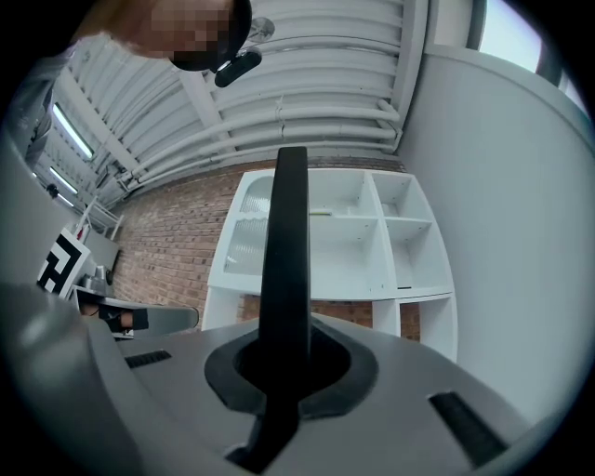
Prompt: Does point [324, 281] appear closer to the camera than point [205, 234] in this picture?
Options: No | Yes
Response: Yes

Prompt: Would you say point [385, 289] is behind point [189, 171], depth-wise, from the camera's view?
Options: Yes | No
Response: No

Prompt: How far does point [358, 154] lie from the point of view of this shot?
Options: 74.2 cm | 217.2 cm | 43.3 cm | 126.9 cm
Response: 126.9 cm

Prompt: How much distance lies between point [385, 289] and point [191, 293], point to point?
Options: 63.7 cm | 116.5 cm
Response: 116.5 cm

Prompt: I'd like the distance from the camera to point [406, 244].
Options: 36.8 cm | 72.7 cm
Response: 72.7 cm

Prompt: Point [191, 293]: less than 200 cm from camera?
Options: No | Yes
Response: Yes

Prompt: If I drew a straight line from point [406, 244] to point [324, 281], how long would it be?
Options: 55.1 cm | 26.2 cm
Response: 55.1 cm

